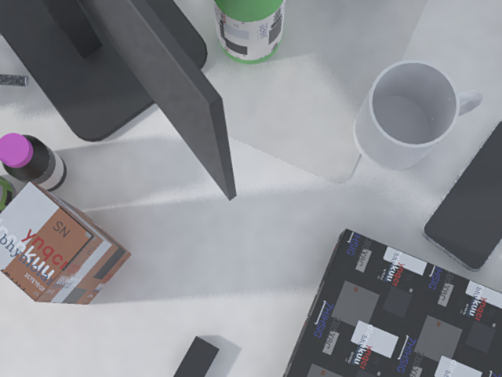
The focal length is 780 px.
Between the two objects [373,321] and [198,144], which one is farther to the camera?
[373,321]

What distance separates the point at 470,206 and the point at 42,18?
1.620 ft

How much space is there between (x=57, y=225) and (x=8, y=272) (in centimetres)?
5.3

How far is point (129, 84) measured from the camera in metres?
0.830

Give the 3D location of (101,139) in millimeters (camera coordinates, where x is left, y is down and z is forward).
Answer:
(157, -52, 825)

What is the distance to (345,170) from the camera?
2.705 ft

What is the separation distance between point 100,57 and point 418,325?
42.7 cm

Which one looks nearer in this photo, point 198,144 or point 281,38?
point 198,144

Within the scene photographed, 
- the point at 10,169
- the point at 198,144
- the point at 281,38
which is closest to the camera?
the point at 198,144

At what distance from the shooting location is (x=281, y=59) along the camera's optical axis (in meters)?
0.844

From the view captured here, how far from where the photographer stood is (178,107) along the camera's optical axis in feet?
1.747

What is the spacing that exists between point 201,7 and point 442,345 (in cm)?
43.2

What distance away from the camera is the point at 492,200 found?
81.2cm

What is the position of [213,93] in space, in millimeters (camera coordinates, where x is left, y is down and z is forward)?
(18, -46, 380)

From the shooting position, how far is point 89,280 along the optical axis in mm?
726

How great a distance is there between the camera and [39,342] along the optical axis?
31.49 inches

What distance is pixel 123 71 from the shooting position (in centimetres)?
83.2

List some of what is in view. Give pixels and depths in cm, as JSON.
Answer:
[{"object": "bottle", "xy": [31, 161], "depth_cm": 72.8}]
